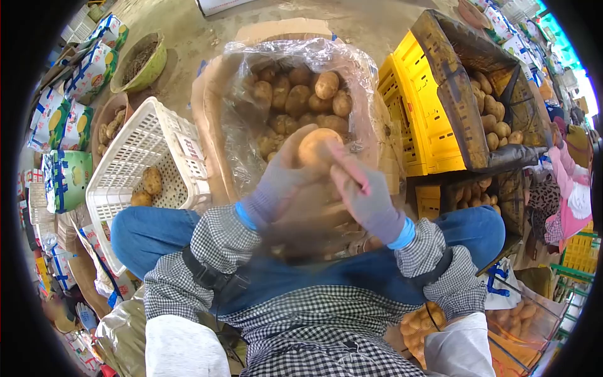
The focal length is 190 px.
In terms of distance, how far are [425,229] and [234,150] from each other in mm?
443

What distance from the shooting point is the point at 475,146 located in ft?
0.898

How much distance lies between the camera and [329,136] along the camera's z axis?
0.255 meters

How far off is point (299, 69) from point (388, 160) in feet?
1.301

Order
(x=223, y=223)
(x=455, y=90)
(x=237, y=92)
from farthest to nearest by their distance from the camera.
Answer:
(x=237, y=92)
(x=455, y=90)
(x=223, y=223)

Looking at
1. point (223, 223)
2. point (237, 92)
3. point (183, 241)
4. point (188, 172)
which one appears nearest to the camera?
point (223, 223)

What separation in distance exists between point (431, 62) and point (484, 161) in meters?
0.270

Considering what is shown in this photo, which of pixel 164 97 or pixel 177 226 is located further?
pixel 164 97

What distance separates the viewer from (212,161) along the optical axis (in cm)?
46.6

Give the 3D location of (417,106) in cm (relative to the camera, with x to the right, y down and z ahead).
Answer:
(29.8, -23.3, 45.5)

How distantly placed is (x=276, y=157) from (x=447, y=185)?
0.527 m

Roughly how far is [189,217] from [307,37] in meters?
0.514

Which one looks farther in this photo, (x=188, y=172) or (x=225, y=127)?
(x=225, y=127)

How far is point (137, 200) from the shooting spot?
0.549 metres

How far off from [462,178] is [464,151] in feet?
0.669

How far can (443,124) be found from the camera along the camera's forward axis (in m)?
0.382

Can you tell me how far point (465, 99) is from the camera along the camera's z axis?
27.0cm

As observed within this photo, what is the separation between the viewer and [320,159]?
0.255m

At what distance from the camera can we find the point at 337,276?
387 mm

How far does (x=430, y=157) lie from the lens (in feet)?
1.483

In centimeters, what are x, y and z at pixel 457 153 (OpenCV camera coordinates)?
(33.5, -8.1, 35.2)

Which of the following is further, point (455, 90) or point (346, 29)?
point (346, 29)

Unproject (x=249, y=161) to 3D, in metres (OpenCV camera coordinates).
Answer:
(-0.173, -0.072, 0.502)
